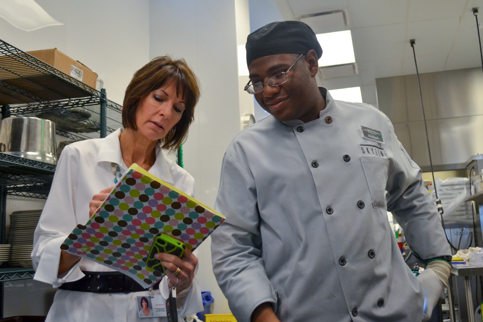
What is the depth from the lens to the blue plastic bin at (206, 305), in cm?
343.2
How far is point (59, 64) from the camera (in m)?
2.21
